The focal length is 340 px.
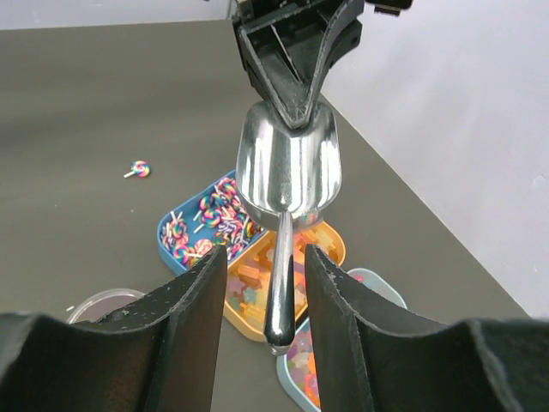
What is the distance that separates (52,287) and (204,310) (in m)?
0.370

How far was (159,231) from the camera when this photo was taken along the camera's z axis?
0.401 m

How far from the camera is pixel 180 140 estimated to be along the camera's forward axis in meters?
0.559

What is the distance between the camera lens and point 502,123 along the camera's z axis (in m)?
0.498

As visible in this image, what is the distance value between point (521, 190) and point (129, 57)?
723 mm

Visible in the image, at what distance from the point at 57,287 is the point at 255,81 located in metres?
0.320

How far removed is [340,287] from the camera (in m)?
0.103

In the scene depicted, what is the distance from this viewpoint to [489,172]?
53.4cm

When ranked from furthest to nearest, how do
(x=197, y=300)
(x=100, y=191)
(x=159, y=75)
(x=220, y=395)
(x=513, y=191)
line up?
(x=159, y=75)
(x=513, y=191)
(x=100, y=191)
(x=220, y=395)
(x=197, y=300)

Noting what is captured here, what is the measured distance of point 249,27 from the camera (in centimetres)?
24.2

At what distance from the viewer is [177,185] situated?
1.652 ft

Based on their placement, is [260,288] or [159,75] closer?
[260,288]

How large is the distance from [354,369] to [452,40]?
598 mm

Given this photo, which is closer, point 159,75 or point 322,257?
point 322,257

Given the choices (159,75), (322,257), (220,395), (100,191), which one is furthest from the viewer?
(159,75)

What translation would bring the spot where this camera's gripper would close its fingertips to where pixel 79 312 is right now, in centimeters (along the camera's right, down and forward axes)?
(-16.3, 6.9, 13.6)

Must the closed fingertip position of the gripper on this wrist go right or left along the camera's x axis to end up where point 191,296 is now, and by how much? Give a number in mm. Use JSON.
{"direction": "left", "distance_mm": 19}

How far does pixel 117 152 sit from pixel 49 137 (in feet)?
0.315

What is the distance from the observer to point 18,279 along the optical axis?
0.371 meters

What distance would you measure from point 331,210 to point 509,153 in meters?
0.281

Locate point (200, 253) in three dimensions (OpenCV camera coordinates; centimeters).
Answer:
(-9.5, 5.7, 43.1)

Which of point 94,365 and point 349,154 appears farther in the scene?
point 349,154

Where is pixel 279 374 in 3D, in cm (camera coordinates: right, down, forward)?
(0.6, 18.7, 37.7)

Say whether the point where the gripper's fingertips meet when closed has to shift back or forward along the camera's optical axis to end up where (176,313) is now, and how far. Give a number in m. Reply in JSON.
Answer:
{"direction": "back", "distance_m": 0.071}

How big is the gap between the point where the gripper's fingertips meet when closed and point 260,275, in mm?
298

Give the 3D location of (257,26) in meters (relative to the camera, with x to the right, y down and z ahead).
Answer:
(-0.012, -0.132, 0.242)

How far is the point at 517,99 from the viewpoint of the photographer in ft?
1.551
